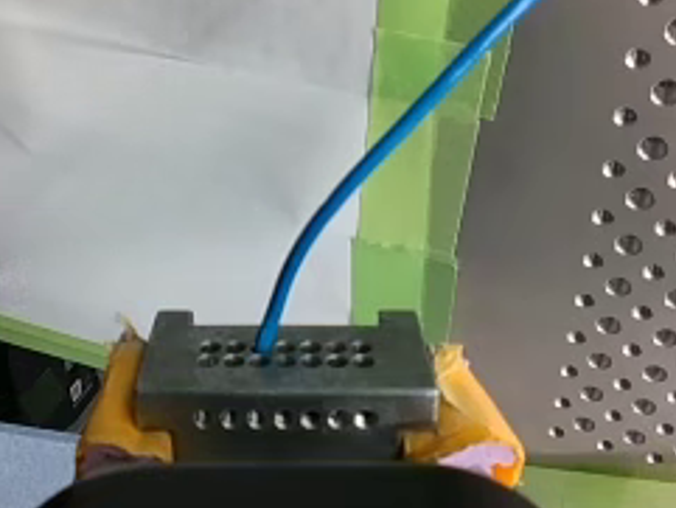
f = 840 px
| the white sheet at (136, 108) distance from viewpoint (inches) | 13.8 |
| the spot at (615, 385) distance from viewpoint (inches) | 13.8 |
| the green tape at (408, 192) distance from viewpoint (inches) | 12.7 |
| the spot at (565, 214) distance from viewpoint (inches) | 12.0 |
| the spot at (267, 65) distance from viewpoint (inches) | 12.2 |
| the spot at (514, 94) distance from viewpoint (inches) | 11.1 |
